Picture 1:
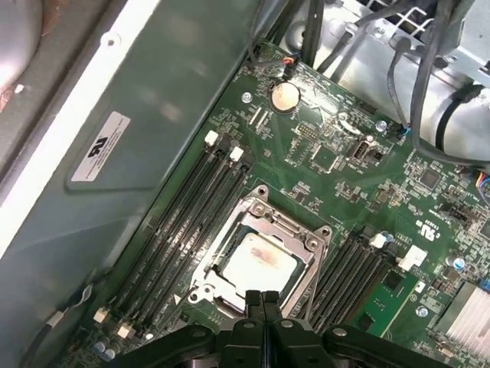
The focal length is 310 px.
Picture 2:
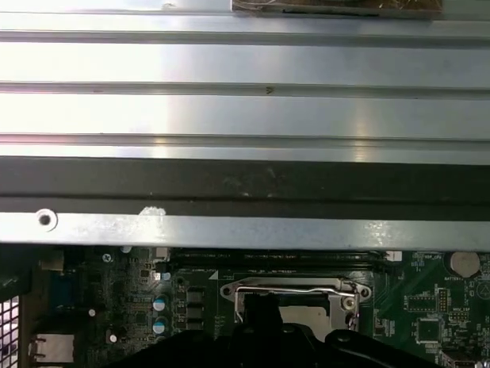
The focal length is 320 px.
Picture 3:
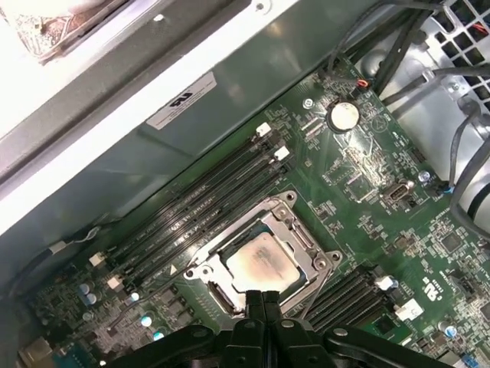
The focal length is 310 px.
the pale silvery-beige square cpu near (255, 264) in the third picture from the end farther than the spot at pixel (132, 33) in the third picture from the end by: 141mm
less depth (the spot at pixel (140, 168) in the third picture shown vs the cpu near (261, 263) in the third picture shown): the spot at pixel (140, 168) in the third picture shown
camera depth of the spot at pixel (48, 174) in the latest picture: 77mm
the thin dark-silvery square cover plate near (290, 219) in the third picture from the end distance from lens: 220mm
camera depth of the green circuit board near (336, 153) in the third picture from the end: 224mm
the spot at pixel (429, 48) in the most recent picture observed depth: 233mm
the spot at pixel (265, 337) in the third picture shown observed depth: 104mm
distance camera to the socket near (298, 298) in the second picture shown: 209mm
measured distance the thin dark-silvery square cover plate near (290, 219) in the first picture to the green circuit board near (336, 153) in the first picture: 60mm
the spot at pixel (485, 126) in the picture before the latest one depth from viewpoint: 249mm
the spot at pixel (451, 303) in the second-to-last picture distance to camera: 216mm
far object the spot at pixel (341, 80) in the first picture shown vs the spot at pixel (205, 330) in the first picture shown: the spot at pixel (341, 80) in the first picture shown
